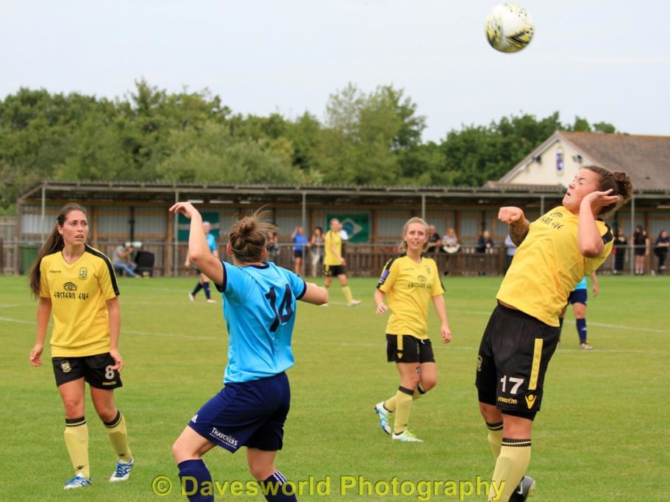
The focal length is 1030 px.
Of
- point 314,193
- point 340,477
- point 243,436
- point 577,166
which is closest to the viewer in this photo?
point 243,436

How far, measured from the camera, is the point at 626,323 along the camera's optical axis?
21.0 meters

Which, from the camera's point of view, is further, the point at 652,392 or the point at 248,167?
the point at 248,167

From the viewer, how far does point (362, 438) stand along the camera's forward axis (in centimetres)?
933

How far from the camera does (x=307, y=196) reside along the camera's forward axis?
44213mm

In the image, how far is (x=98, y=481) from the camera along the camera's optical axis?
7.57 m

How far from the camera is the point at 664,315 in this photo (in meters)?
22.9

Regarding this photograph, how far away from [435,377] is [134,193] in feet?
113

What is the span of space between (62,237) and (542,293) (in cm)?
364

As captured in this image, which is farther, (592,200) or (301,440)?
(301,440)

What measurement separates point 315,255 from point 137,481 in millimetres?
33328

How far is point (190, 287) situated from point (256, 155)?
119 ft

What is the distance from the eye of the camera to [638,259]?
146 feet

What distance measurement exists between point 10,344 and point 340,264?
12904 millimetres

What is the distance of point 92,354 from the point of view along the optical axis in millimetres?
7494

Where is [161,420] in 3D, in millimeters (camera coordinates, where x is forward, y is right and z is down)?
(9952, -1684, 1641)

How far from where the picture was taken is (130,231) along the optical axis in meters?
44.2

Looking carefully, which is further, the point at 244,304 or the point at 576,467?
the point at 576,467

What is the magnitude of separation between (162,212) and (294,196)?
5.80 m

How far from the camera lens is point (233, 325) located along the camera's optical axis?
5.75m

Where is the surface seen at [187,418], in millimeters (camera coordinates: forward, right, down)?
(10031, -1438, 1640)

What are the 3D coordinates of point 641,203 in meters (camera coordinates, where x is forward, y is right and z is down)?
(48.14, 14.36, -2.24)

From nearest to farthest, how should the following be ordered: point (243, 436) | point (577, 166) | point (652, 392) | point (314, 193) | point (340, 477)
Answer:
point (243, 436) → point (340, 477) → point (652, 392) → point (314, 193) → point (577, 166)
